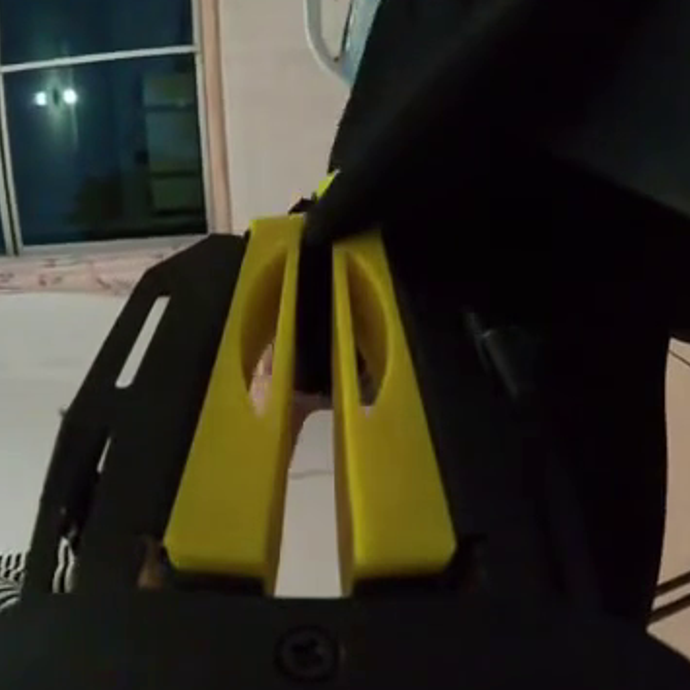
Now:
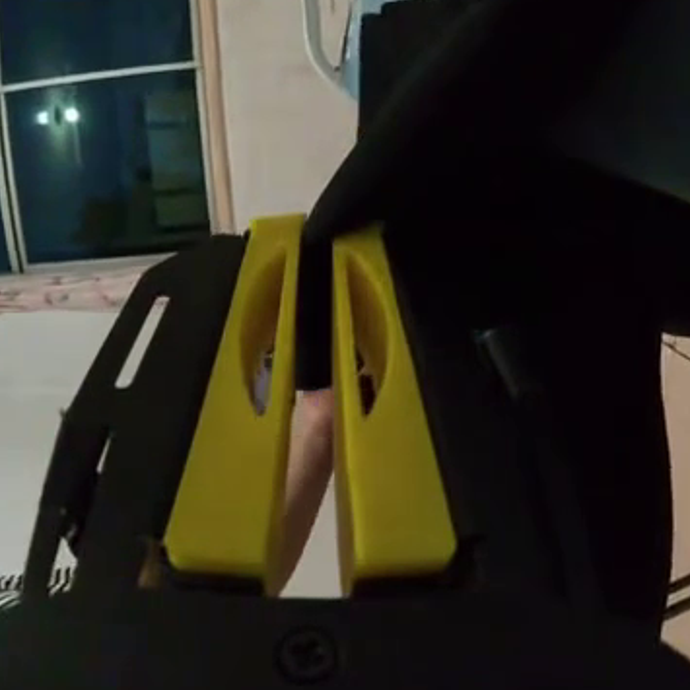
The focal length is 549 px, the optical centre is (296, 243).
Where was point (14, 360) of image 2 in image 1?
[8, 342]
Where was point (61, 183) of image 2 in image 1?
[57, 165]
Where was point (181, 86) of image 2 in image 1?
[180, 69]
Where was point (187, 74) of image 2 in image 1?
[187, 58]
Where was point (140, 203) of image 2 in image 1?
[137, 185]
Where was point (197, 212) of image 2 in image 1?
[193, 196]
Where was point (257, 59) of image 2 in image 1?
[257, 44]
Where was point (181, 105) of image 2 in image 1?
[180, 88]
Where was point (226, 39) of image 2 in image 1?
[226, 24]
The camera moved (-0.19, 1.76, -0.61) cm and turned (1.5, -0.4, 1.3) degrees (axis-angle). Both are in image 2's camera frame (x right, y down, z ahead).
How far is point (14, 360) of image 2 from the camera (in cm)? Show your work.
Match in image 1: (8, 342)
Lens distortion: too large to triangulate
Estimated depth: about 552.7 cm
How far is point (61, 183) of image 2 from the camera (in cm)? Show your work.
Match in image 1: (57, 165)
Lens distortion: too large to triangulate
Estimated depth: about 551.8 cm
